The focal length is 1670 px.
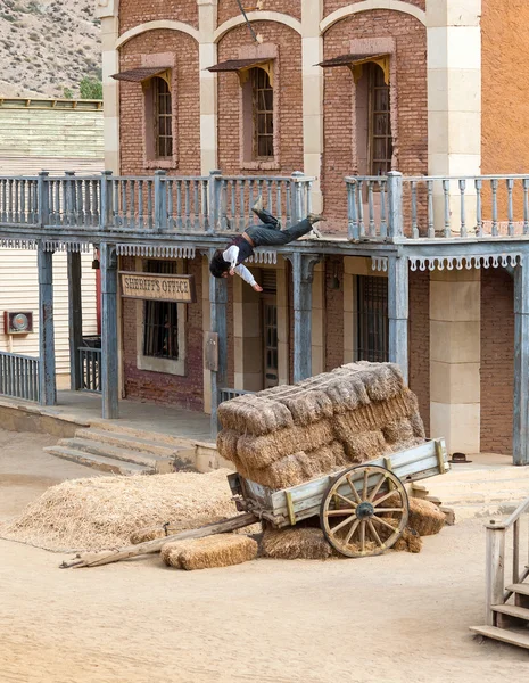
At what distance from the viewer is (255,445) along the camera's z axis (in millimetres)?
18734

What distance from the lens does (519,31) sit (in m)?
23.3

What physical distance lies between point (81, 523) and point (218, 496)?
1862 mm

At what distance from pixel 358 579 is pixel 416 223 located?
5.89 meters

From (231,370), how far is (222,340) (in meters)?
2.98

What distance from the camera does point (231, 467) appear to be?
2430 cm

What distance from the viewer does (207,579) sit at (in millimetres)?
18109

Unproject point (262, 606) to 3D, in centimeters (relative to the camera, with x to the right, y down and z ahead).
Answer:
(-2, 263, 1659)

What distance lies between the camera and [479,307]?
2338 centimetres

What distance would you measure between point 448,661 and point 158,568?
509cm

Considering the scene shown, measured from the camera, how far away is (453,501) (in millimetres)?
21469

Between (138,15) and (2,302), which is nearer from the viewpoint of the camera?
(138,15)

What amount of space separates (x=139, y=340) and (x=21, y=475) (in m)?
5.14

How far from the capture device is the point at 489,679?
14.0m

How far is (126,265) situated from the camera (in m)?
30.5

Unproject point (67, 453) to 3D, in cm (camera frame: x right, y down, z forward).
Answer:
(-316, 180, 2683)

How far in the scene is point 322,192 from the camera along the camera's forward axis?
25141 millimetres

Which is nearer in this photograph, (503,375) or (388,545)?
(388,545)

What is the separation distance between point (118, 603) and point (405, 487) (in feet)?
18.0

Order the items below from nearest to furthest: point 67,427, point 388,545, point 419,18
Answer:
1. point 388,545
2. point 419,18
3. point 67,427

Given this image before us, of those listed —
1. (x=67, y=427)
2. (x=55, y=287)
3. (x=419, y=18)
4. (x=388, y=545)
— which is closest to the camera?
(x=388, y=545)

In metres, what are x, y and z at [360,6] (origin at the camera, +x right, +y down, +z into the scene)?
(1.38, -4.84, 24.12)

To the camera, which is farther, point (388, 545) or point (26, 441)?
point (26, 441)
